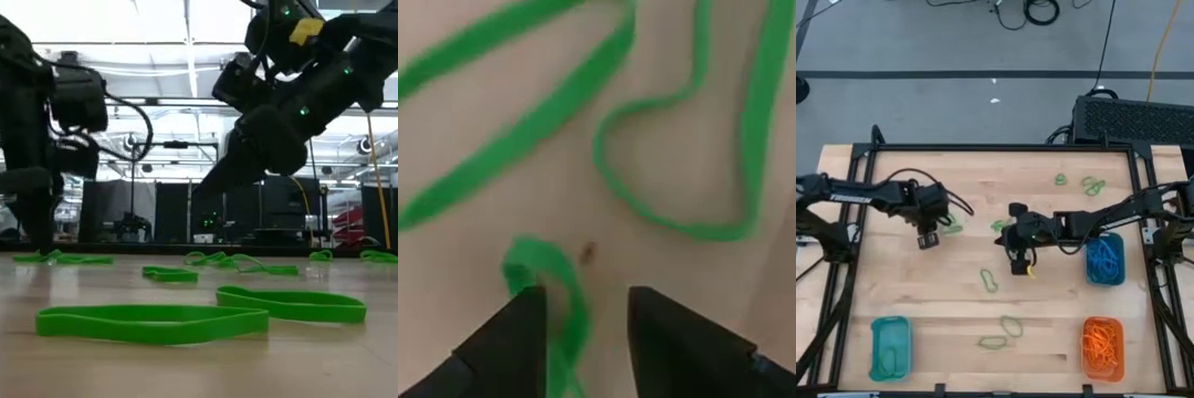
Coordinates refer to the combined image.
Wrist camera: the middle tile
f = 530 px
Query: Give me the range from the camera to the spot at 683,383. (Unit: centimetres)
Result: 7.7 cm.
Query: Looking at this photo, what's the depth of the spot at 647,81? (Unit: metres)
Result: 0.117 m.
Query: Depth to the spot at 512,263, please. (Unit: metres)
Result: 0.118 m.
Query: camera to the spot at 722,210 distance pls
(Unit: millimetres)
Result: 120 mm.
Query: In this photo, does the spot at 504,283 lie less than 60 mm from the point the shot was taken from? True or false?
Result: False.
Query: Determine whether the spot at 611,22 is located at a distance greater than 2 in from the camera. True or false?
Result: True.
